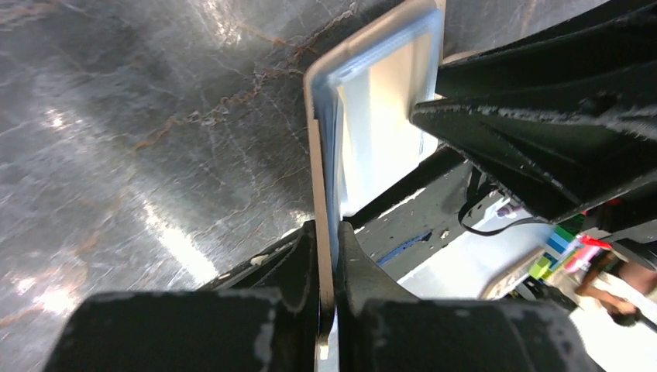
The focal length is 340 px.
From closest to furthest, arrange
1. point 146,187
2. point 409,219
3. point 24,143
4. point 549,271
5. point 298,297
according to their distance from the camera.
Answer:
1. point 298,297
2. point 24,143
3. point 146,187
4. point 409,219
5. point 549,271

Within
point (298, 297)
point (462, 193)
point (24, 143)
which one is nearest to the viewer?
point (298, 297)

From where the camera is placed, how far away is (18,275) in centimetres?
12.2

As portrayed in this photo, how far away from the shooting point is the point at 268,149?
0.492ft

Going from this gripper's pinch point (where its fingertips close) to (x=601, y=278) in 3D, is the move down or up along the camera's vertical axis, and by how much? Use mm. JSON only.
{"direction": "down", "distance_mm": 745}

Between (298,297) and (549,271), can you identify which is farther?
(549,271)

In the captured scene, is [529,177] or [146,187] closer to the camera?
[146,187]

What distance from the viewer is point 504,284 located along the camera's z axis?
601mm

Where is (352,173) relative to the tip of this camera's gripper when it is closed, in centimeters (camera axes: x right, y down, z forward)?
(1.1, -2.6, 2.5)

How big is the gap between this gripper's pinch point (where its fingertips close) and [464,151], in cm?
7.4

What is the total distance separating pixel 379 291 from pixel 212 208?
0.101 meters

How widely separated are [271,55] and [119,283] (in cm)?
12.0

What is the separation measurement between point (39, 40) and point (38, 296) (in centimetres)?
10.1

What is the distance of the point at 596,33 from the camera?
0.380ft

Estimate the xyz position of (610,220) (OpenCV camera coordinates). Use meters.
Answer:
(0.114, 0.014, 0.137)

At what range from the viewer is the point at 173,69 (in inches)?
4.29

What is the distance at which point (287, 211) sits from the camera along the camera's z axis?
18.2 cm

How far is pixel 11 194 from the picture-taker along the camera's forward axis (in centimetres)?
10.5

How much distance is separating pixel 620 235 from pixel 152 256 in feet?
0.648

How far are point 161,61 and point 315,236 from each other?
7.6cm

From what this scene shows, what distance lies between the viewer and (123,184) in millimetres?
123

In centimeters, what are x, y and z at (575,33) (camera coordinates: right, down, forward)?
(8.8, -5.6, 12.1)

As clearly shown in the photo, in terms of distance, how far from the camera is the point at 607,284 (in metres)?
2.793

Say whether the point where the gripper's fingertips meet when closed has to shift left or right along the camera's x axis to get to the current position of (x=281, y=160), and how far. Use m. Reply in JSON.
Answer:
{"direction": "left", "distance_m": 0.023}

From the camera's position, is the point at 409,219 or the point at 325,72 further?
the point at 409,219

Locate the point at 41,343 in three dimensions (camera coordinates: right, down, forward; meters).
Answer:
(-0.128, 0.068, 0.146)

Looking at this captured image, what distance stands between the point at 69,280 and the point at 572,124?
0.644 ft
